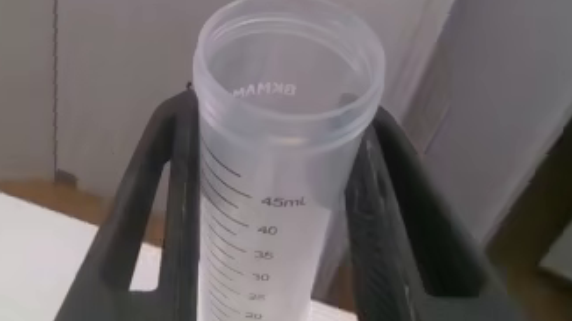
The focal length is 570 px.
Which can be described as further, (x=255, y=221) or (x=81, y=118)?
(x=81, y=118)

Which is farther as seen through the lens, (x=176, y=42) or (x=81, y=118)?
(x=81, y=118)

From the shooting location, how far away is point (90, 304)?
0.243ft

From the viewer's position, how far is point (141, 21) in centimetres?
114.7

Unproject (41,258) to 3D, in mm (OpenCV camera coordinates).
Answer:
(-185, 74, 414)

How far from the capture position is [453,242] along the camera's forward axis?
9.0 centimetres

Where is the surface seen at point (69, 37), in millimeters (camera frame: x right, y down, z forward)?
(-474, -269, 1193)

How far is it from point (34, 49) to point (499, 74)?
0.946m

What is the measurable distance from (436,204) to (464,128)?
1.000 m

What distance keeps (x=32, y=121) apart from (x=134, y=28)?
391mm

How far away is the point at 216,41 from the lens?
11.1cm

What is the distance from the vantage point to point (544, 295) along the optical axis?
60.88 inches

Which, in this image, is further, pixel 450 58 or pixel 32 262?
pixel 450 58

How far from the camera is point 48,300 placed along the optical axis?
0.390m

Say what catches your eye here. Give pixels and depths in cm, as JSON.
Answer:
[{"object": "test tube", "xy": [279, 221], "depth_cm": 11.7}]

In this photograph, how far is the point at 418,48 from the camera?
31.44 inches

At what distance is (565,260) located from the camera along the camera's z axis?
1.493 meters

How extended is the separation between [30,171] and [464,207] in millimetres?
1046
